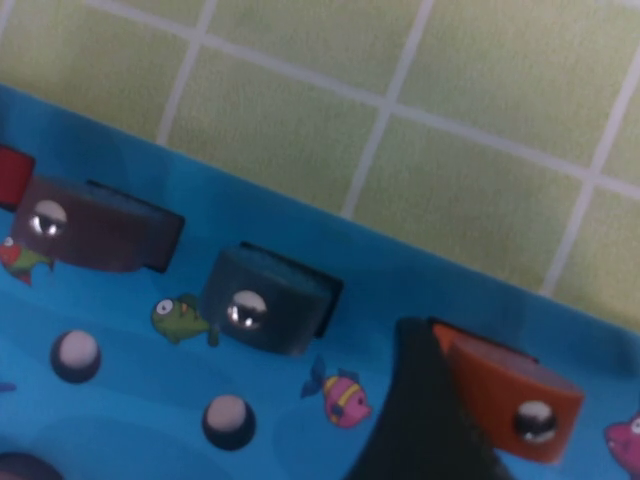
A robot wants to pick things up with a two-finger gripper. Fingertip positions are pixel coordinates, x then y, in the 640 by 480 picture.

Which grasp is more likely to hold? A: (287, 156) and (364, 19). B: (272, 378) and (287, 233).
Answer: B

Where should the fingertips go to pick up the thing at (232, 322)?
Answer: [[241, 380], [311, 235]]

